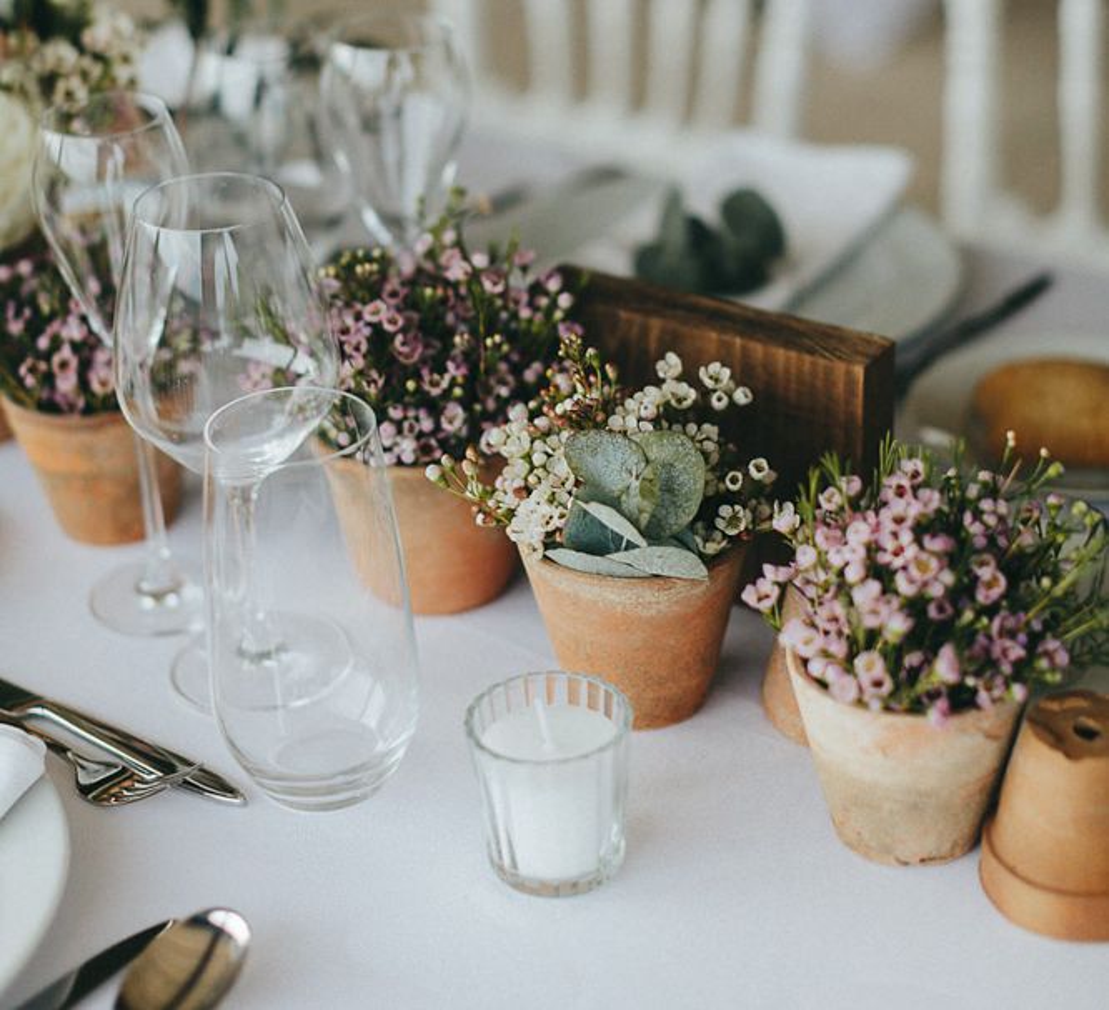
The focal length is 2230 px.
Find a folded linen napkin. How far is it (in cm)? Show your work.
Location: (796, 194)
Endpoints: (570, 257), (906, 184)
Size in pixels = √((906 − 570)² + (257 − 184)²) = 344 px
True size ≈ 16.2 cm
Depth = focal length × true size / size in pixels = 2230 × 16.2 / 344 = 105.0 cm
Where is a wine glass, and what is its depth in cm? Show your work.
Location: (92, 262)
Endpoints: (92, 102), (152, 632)
Size in pixels = √((152 − 92)² + (632 − 102)²) = 533 px
True size ≈ 19.3 cm
Depth = focal length × true size / size in pixels = 2230 × 19.3 / 533 = 80.7 cm
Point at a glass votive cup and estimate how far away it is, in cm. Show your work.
Location: (552, 779)
Endpoints: (545, 674), (560, 895)
Size in pixels = √((560 − 545)² + (895 − 674)²) = 222 px
True size ≈ 6.7 cm
Depth = focal length × true size / size in pixels = 2230 × 6.7 / 222 = 67.3 cm
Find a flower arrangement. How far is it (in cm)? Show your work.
Location: (618, 470)
Endpoints: (428, 467), (771, 474)
Size in pixels = √((771 − 428)² + (474 − 467)²) = 343 px
True size ≈ 10.9 cm
Depth = focal length × true size / size in pixels = 2230 × 10.9 / 343 = 70.9 cm
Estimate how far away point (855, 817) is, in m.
0.682
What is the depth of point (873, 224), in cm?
102.4
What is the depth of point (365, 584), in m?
0.686
